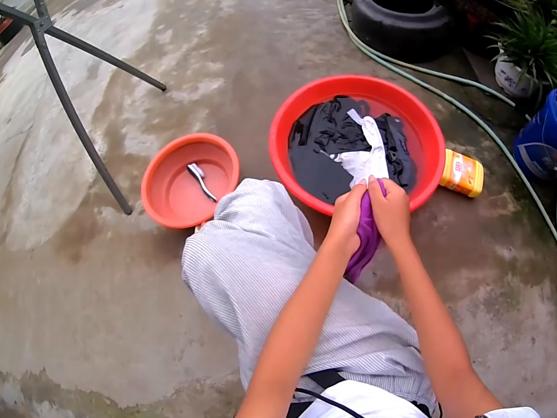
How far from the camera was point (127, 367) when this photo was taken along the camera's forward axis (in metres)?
0.915

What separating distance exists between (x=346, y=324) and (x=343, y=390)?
0.336 ft

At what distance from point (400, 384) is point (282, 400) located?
0.198 metres

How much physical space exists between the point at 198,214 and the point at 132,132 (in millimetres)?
682

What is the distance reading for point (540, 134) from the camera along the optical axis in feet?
2.550

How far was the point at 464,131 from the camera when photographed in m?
1.065

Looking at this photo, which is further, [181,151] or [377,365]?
[181,151]

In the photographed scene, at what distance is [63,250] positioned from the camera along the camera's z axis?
3.708ft

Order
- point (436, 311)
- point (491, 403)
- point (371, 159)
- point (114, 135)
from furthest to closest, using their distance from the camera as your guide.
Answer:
point (114, 135) → point (371, 159) → point (436, 311) → point (491, 403)

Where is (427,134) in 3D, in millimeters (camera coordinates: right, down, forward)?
(505, -262, 910)

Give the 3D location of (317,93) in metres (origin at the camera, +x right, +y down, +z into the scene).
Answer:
(0.139, -0.432, 1.044)

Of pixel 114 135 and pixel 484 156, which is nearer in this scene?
pixel 484 156

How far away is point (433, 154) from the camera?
2.883ft

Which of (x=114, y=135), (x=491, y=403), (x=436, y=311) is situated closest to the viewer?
(x=491, y=403)

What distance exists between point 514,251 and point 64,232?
1970mm

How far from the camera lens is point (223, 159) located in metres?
1.109

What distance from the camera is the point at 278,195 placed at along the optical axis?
22.72 inches

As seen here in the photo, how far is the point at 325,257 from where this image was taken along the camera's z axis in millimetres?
397

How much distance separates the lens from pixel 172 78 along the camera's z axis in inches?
57.24

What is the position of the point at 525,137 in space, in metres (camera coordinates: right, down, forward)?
(1.025, -0.326, 0.904)

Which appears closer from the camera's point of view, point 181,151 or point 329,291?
point 329,291

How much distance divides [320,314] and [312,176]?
67.5cm

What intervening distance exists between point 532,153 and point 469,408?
1.105 meters
